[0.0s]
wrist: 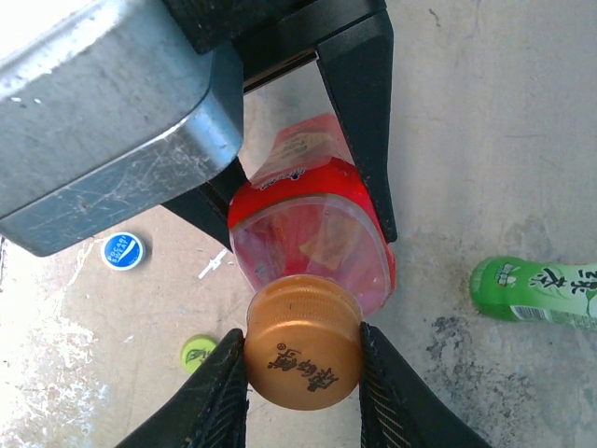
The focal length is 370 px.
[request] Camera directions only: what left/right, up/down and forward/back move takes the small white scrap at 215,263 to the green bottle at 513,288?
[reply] 26.9 cm to the right, 2.7 cm down, 2.8 cm forward
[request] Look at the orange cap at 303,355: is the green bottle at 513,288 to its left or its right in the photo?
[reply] right
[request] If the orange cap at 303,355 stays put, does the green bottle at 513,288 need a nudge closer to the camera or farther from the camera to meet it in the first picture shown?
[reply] closer
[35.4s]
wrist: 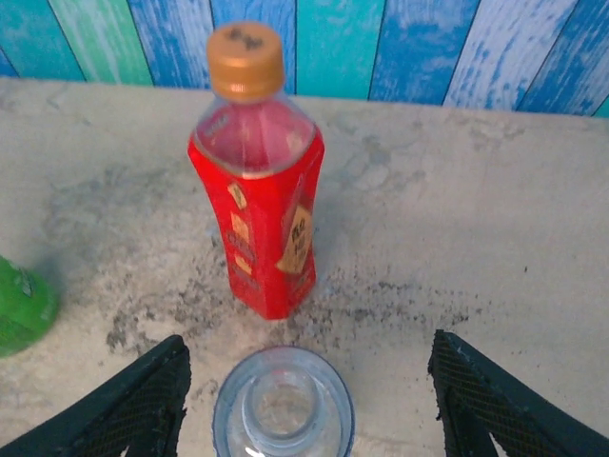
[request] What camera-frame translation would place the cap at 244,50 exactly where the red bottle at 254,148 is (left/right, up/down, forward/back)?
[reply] 0.1 cm to the right, 3.2 cm down, 2.4 cm forward
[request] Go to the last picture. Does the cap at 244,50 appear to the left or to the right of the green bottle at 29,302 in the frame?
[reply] right
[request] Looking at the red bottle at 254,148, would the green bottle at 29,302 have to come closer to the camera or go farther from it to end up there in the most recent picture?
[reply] closer
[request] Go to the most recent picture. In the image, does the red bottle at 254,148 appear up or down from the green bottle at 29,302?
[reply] up
